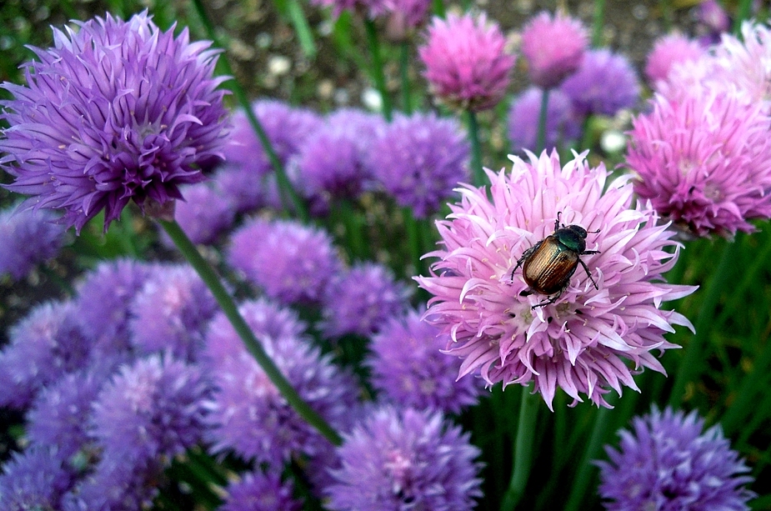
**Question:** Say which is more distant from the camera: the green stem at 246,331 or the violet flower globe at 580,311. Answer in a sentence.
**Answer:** Comparing the violet flower globe at 580,311 and the green stem at 246,331, the more distant object is the green stem.

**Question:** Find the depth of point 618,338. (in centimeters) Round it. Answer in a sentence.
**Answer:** The depth of point 618,338 is 11 centimeters.

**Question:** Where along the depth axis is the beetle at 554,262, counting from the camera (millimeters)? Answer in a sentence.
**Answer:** Relative to the camera, the beetle at 554,262 sits at a depth of 109 millimeters.

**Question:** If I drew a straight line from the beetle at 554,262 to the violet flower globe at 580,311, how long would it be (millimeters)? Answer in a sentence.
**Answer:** Measured point to point, the beetle at 554,262 and the violet flower globe at 580,311 are 13 millimeters apart.

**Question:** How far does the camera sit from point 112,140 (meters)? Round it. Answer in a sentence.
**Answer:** Point 112,140 lies at roughly 0.12 meters from the camera.

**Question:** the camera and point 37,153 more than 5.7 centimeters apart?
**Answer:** yep

